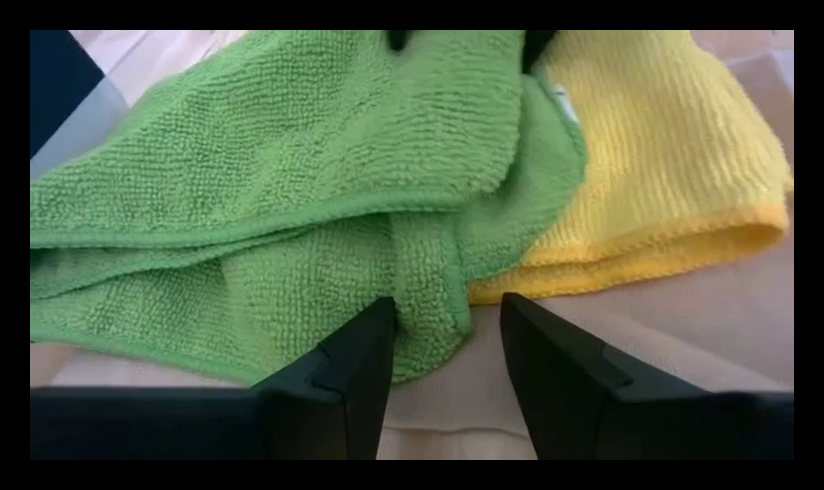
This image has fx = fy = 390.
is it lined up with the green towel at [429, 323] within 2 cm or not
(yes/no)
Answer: Yes
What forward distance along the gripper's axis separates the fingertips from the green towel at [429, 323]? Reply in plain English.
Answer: The forward distance from the fingertips along the tool axis to the green towel at [429, 323] is 0.7 cm.
